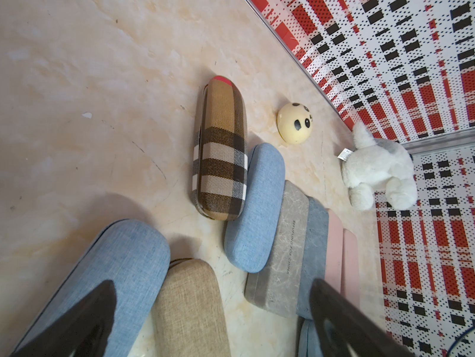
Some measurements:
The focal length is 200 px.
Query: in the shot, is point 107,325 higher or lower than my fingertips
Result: lower
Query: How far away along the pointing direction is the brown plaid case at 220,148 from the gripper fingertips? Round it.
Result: around 14 cm
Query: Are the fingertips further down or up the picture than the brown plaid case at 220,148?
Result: down
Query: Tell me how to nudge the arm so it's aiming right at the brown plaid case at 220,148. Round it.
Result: 1 cm right and 2 cm up
